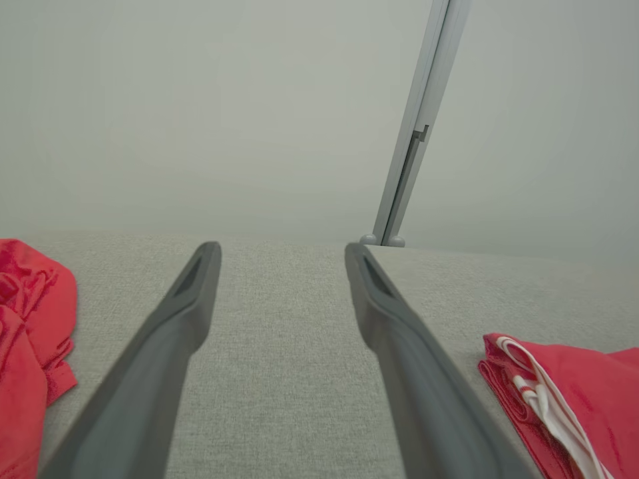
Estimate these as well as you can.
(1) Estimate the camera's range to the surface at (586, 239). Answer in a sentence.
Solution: Along the camera's viewing axis, the surface at (586, 239) is 86.5 centimeters out.
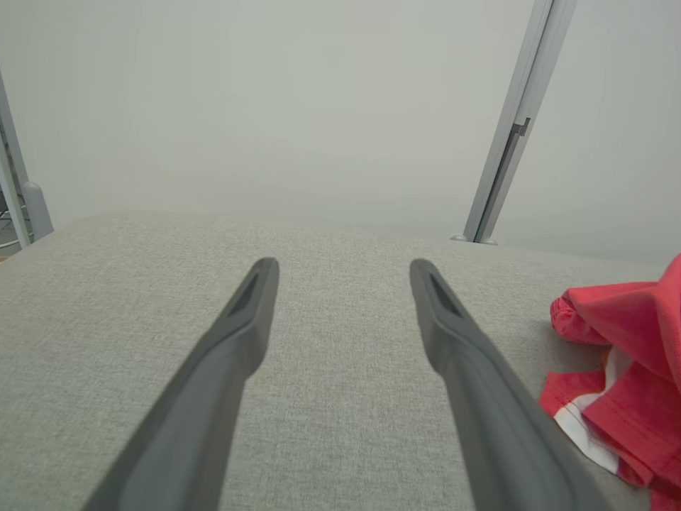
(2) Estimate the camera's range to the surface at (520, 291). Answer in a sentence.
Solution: Along the camera's viewing axis, the surface at (520, 291) is 35.2 centimeters out.
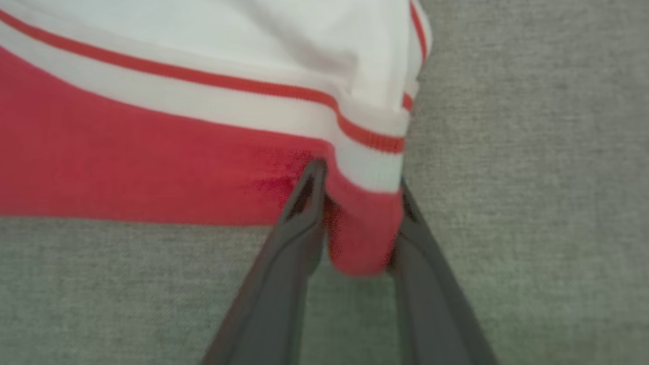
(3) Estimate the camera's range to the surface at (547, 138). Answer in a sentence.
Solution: Along the camera's viewing axis, the surface at (547, 138) is 9.1 centimeters out.
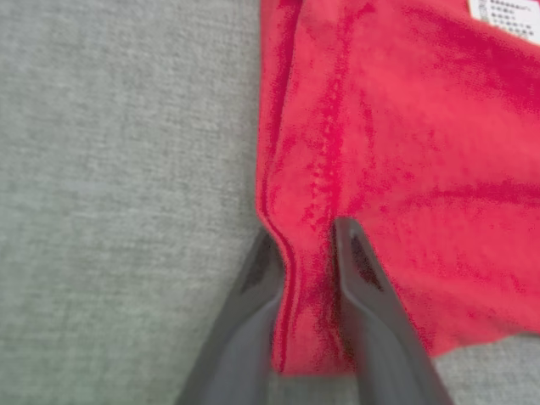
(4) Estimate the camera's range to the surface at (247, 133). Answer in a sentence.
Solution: Along the camera's viewing axis, the surface at (247, 133) is 10.0 centimeters out.
